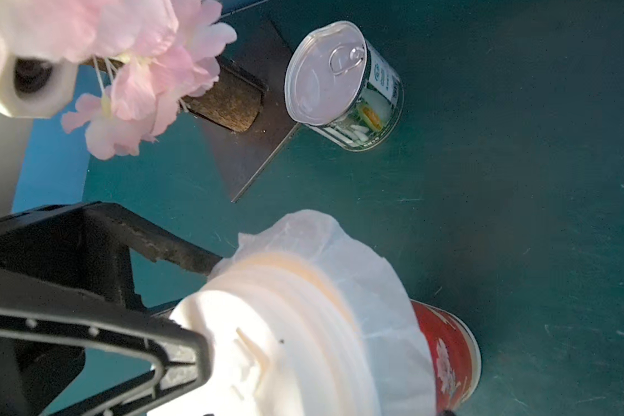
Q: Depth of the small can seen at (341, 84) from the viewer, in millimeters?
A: 274 mm
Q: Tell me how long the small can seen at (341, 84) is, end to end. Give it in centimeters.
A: 9.7 cm
